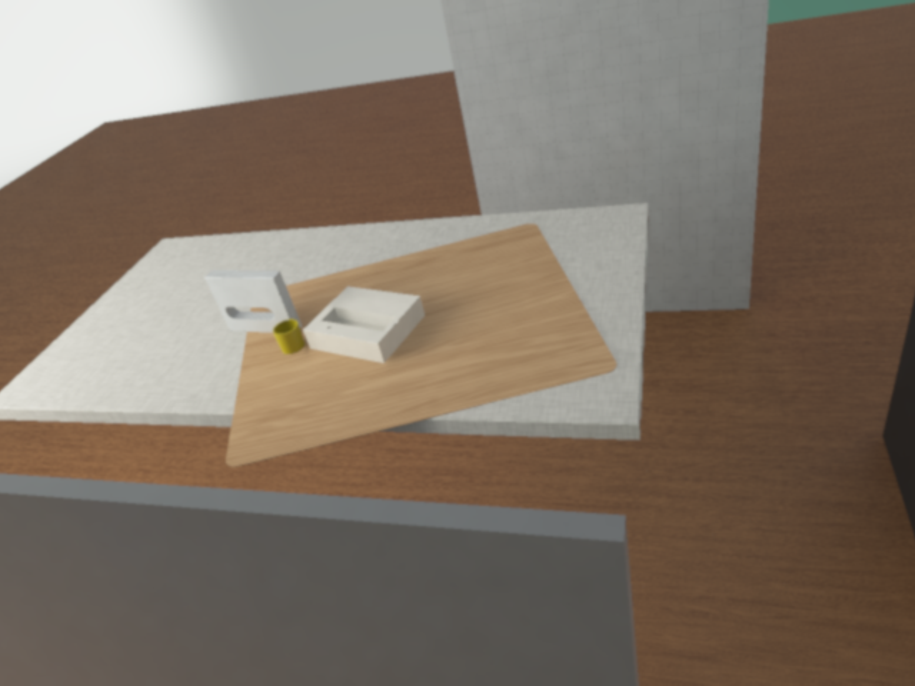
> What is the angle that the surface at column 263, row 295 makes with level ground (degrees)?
90°
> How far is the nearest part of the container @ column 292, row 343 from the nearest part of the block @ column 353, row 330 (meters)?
0.011 m
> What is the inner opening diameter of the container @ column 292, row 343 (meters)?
0.036 m
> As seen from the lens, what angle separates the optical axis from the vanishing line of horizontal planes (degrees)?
36°
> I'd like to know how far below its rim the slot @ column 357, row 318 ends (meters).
0.023 m
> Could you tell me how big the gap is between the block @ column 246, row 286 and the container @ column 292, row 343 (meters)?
0.016 m
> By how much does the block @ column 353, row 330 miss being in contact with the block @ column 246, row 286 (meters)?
0.052 m
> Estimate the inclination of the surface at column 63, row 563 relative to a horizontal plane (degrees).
90°
